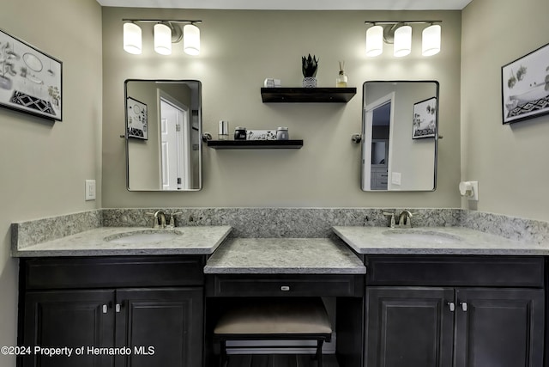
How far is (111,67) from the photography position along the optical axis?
178 cm

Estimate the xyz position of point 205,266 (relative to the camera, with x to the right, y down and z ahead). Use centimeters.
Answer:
(-33, 39, 123)

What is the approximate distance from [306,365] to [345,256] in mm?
862

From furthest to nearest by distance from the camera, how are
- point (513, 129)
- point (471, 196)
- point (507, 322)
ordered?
point (471, 196) > point (513, 129) > point (507, 322)

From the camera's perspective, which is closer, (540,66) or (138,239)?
(540,66)

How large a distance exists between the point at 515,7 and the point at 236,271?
2039mm

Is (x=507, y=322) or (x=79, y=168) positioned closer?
(x=507, y=322)

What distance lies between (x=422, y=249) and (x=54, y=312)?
5.64 feet

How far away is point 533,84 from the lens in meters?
1.28

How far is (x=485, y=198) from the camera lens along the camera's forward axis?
162 centimetres

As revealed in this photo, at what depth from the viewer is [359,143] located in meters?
1.80

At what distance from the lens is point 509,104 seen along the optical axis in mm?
1410

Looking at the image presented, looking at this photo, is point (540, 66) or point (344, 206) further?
point (344, 206)

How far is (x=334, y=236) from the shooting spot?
176cm

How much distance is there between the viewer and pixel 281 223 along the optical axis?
1779 mm

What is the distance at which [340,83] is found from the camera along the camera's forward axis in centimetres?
170

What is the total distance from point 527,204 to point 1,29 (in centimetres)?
259

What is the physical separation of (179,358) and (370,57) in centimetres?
210

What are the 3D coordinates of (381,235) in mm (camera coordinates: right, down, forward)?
(633, 305, 1533)

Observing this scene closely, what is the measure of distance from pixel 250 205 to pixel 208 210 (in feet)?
0.93

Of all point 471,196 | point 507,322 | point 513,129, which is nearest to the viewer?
point 507,322

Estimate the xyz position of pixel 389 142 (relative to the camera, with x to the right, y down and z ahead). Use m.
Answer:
(0.79, -0.28, 1.78)

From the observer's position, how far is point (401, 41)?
1.71 meters
